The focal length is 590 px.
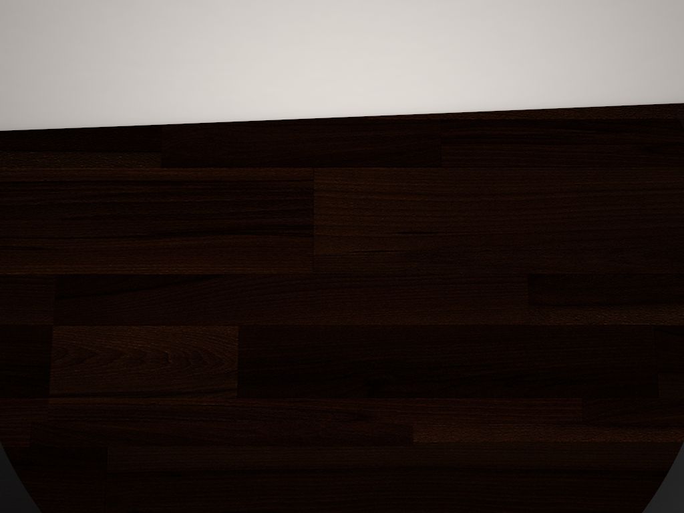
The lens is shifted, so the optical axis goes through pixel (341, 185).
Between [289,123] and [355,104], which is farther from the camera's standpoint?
[289,123]

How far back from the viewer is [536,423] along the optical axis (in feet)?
1.50

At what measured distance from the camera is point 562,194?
48 cm

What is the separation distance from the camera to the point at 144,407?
460mm

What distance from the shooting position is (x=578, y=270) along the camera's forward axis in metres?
0.47

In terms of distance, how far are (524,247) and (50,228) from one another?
38 cm

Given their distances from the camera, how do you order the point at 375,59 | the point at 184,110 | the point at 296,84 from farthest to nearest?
the point at 184,110 → the point at 296,84 → the point at 375,59

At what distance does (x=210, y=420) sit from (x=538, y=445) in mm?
256

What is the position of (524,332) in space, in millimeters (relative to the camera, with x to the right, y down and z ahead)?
(145, 116, 466)

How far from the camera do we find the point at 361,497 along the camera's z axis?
451 mm

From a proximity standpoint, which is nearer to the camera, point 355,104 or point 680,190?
point 355,104

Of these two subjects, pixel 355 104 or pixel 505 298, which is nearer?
pixel 355 104

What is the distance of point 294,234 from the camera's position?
0.48 m

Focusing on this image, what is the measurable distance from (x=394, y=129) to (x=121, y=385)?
0.30m

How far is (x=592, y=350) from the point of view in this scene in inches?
18.3

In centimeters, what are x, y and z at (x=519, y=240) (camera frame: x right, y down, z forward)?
(14, 4, 47)

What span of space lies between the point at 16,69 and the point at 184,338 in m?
0.27

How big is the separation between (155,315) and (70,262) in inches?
3.2

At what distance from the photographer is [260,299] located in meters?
0.47

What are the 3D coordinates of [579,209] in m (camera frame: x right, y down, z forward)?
(0.19, 0.02, 0.48)

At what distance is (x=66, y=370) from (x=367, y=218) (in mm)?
265

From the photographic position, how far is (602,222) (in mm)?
477

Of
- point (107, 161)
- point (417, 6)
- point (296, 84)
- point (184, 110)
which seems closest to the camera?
point (417, 6)
